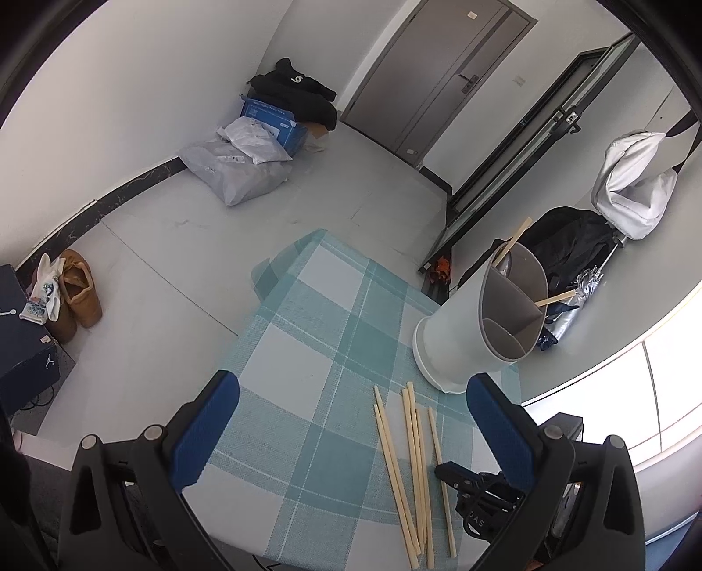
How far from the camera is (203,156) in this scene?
805 mm

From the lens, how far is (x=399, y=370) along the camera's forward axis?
307 millimetres

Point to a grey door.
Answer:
(443, 74)

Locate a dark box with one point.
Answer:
(22,338)

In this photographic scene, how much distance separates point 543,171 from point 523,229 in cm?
94.6

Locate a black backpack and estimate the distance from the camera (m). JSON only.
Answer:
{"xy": [571, 250], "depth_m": 0.403}

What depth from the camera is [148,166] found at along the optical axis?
673mm

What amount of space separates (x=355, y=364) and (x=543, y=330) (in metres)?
0.437

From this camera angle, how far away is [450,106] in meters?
1.736

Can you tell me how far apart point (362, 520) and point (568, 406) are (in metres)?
0.544

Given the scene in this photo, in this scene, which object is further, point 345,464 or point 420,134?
point 420,134

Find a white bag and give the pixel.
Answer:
(631, 185)

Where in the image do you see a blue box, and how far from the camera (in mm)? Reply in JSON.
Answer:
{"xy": [272, 118], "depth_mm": 960}

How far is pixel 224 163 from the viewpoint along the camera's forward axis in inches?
32.39

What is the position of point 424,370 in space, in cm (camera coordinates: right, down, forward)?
(8.9, 8.5, 30.9)

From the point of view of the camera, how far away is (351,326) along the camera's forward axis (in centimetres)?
30.9

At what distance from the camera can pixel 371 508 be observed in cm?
19.4

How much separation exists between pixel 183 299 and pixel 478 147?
7.876 ft

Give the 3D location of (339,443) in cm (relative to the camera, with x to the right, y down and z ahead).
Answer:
(-1.0, 13.1, 22.2)

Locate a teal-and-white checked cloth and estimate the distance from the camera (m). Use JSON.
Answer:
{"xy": [307, 334], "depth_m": 0.273}

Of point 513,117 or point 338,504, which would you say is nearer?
point 338,504

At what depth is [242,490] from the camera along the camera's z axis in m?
0.157

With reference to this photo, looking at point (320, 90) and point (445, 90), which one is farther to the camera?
point (445, 90)
